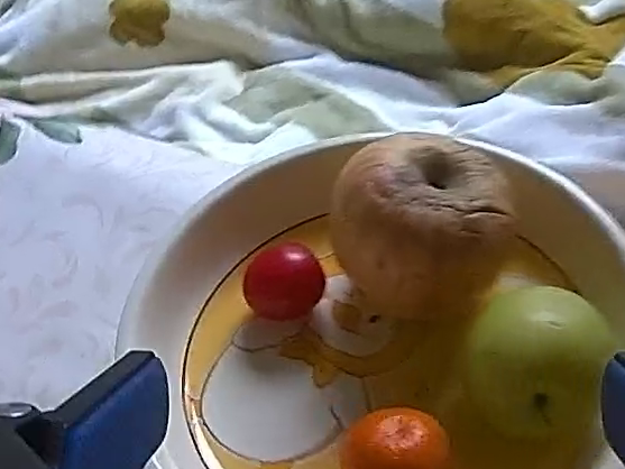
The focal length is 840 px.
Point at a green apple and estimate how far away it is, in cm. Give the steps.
Position in the image: (538, 346)
Edge pixels: (511, 437), (559, 287)
Apparent span = sqrt((559 - 511)^2 + (437 - 287)^2) = 157 px
True span ≈ 5.2 cm
Distance = focal length * true span / apparent span = 840 * 5.2 / 157 = 27.8 cm
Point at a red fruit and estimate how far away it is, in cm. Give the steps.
Position in the image: (283, 279)
Edge pixels: (242, 281), (325, 281)
Apparent span = 325 - 242 = 83 px
True span ≈ 3.2 cm
Distance = focal length * true span / apparent span = 840 * 3.2 / 83 = 32.4 cm
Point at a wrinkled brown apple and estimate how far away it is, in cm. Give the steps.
Position in the image: (420, 209)
Edge pixels: (331, 226), (516, 226)
Apparent span = 516 - 331 = 185 px
True span ≈ 6.6 cm
Distance = focal length * true span / apparent span = 840 * 6.6 / 185 = 30.0 cm
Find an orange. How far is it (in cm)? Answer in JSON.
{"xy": [395, 451], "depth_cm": 25.3}
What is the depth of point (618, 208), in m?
0.56
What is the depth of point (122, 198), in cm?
39.1
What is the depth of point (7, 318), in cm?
34.0
